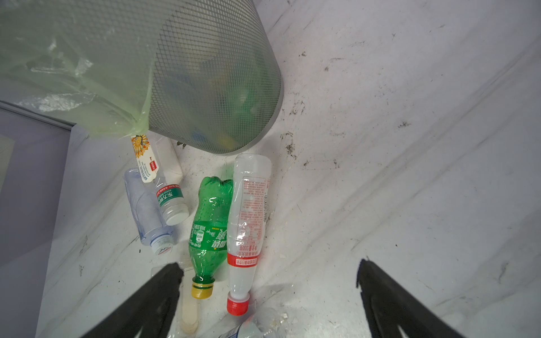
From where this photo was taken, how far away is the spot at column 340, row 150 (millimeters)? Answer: 278 millimeters
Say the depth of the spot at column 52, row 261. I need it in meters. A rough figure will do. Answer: 0.53 meters
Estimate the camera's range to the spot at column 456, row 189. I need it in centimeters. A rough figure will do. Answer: 22 centimeters
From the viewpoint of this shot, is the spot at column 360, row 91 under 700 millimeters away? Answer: yes
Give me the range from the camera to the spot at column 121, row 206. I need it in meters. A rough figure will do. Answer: 0.46 meters
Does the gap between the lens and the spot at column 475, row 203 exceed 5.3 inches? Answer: yes
